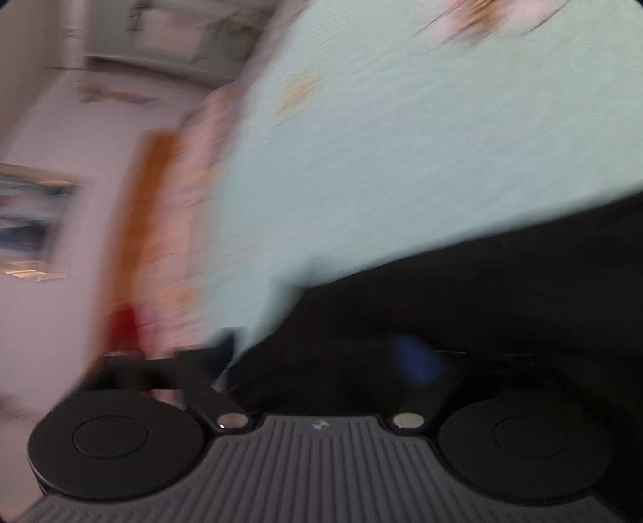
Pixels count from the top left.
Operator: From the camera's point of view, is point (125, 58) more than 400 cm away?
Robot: Nope.
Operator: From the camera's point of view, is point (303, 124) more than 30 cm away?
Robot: Yep.
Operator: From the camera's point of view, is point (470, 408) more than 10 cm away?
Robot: Nope.
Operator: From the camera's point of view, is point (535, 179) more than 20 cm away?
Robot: Nope.
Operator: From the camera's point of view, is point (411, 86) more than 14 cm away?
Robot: Yep.
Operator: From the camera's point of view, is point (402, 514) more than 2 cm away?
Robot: Yep.
